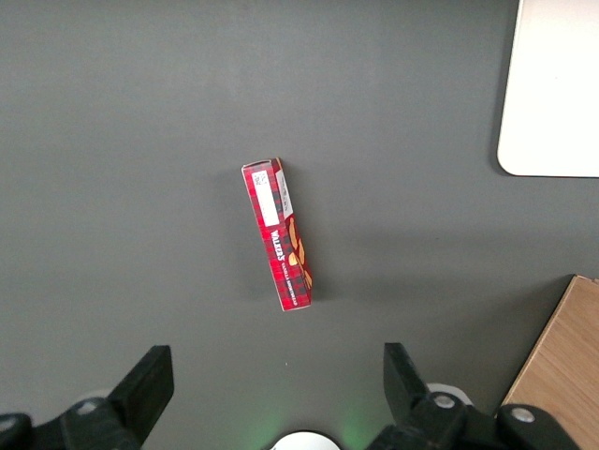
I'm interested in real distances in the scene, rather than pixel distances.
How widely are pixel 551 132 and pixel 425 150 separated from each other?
0.587ft

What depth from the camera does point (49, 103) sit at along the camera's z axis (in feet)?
1.888

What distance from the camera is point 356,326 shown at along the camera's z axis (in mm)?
631

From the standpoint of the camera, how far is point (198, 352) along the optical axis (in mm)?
669

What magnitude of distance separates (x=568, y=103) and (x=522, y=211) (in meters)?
0.162

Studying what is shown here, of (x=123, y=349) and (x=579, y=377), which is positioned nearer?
(x=579, y=377)

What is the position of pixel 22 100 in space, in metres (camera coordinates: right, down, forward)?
(-0.447, -0.206, 0.578)

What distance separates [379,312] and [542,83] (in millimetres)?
419

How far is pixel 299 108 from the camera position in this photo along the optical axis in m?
0.547

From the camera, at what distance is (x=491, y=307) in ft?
1.971

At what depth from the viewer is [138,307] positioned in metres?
0.656

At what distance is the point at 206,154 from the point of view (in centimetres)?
57.6

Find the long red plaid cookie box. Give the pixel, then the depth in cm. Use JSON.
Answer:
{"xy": [279, 233], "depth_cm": 49.7}

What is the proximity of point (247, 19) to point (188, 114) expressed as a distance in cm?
16.4

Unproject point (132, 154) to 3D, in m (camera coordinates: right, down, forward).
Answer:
(-0.275, -0.122, 0.585)

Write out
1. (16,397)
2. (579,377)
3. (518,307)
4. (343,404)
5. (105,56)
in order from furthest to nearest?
(16,397) > (343,404) > (518,307) > (105,56) > (579,377)

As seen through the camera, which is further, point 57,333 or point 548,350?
point 57,333

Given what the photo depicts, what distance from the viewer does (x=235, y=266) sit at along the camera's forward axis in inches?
24.43
